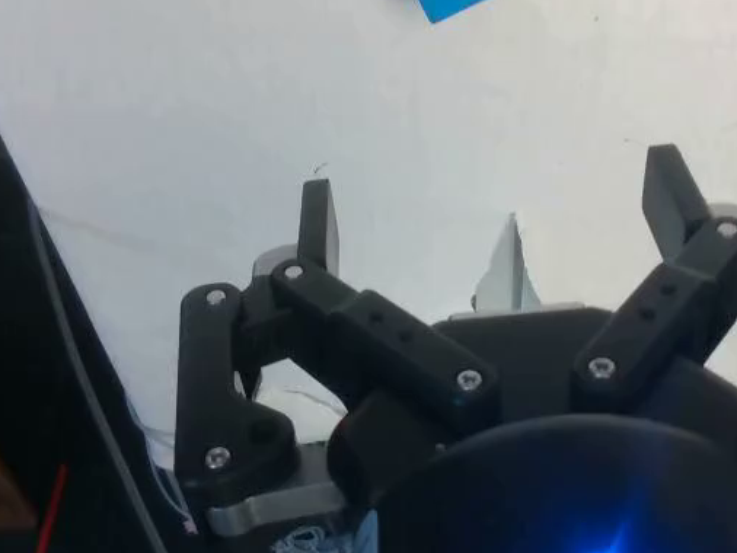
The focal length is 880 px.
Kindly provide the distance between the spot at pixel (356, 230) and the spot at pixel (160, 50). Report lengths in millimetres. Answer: 205 mm
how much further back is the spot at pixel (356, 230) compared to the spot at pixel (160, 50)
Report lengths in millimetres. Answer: 110 mm
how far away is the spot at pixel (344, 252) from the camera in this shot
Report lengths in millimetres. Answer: 734 mm
